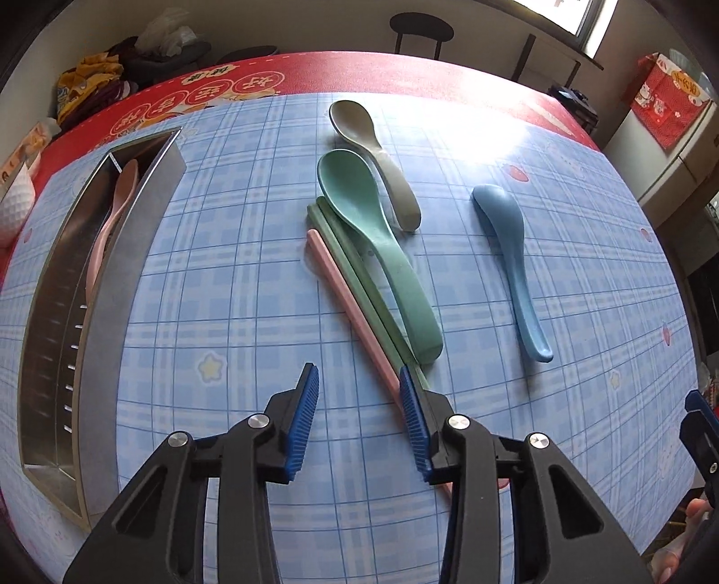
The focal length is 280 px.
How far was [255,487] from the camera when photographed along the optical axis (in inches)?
1.97

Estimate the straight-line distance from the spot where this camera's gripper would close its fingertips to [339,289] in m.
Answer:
0.04

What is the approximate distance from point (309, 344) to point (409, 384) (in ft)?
0.20

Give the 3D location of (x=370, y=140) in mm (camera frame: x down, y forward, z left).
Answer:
(-125, 193, -10)

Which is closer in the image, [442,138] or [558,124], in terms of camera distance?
[442,138]

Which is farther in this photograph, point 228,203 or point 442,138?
point 442,138

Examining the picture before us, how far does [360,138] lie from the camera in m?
0.19

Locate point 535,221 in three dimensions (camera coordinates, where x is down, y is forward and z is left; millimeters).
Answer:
(-65, 192, -150)

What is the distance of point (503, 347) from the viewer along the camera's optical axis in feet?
0.48

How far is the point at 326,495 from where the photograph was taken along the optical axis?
0.11m

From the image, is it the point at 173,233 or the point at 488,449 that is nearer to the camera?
the point at 488,449

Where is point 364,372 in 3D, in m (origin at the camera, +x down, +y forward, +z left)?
(0.037, 0.136, -0.004)

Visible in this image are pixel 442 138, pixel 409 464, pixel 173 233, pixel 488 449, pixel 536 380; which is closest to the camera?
pixel 488 449

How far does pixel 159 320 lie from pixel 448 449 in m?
0.17

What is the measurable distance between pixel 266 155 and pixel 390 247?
0.457 feet

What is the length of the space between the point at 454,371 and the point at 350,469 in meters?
0.07

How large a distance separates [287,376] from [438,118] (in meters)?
0.28

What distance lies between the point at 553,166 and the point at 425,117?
0.16 meters

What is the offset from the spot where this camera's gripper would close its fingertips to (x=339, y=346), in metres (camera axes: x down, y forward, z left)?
(-0.010, 0.010, 0.009)

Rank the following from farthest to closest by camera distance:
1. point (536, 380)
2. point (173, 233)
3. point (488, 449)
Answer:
point (173, 233) > point (536, 380) > point (488, 449)

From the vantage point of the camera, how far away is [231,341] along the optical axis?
137 mm

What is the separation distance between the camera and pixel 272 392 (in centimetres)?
12.8

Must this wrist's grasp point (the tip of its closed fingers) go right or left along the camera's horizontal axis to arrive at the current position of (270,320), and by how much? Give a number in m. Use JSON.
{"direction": "left", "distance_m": 0.046}

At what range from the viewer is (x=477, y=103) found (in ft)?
0.91

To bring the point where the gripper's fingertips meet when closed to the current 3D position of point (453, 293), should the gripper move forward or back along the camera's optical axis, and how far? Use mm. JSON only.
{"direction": "forward", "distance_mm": 27}

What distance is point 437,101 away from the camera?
0.26 m

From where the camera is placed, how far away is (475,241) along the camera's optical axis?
6.91 inches
